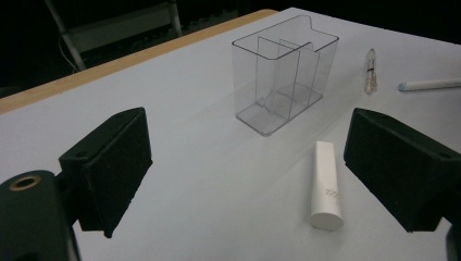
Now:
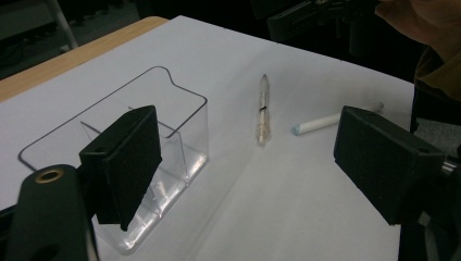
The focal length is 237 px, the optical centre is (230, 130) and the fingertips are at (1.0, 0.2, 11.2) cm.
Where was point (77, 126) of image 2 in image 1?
[257, 39]
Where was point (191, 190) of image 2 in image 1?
[310, 111]
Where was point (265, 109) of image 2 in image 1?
[372, 70]
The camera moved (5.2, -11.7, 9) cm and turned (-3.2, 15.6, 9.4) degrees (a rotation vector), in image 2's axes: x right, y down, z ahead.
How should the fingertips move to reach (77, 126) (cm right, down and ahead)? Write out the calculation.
Match in image 1: (257, 39)
Lens distortion: small
Without the rotation = (257, 39) rotated by (3.2, -15.6, -9.4) degrees = (175, 24)
Parallax in y = 24 - 126 = -102 px
Pixels from centre = 24 - 130 = -106 px
Depth = (focal length * move down - pixels from centre * move ahead) / parallax = (237 * (-11.7) - (-106) * 9) / (-102) = (-2772.9 - (-954)) / (-102) = -1818.9 / (-102) = 17.8 cm
Right of the camera = (x - centre x) * depth / focal length = (77 - 230) * 17.8 / 237 = -11.5 cm
Down from the camera = (y - centre y) * depth / focal length = (126 - 130) * 17.8 / 237 = -0.3 cm
From the fingertips = (right, down, depth) - fingertips = (-11.5, -0.3, 17.8) - (1.0, 0.2, 11.2) = (-12.5, -0.5, 6.6) cm
Is that point where the fingertips would close? no
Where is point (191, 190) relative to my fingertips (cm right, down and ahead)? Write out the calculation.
Match in image 1: (310, 111)
Lens distortion: small
Without the rotation = (310, 111) rotated by (3.2, -15.6, -9.4) degrees = (238, 92)
Parallax in y = 92 - 190 = -98 px
Pixels from centre = 92 - 130 = -38 px
Depth = (focal length * move down - pixels from centre * move ahead) / parallax = (237 * (-11.7) - (-38) * 9) / (-98) = (-2772.9 - (-342)) / (-98) = -2430.9 / (-98) = 24.8 cm
Right of the camera = (x - centre x) * depth / focal length = (191 - 230) * 24.8 / 237 = -4.1 cm
Down from the camera = (y - centre y) * depth / focal length = (190 - 130) * 24.8 / 237 = 6.3 cm
From the fingertips = (right, down, depth) - fingertips = (-4.1, 6.3, 24.8) - (1.0, 0.2, 11.2) = (-5.1, 6.1, 13.6) cm
Is that point where the fingertips would close? no
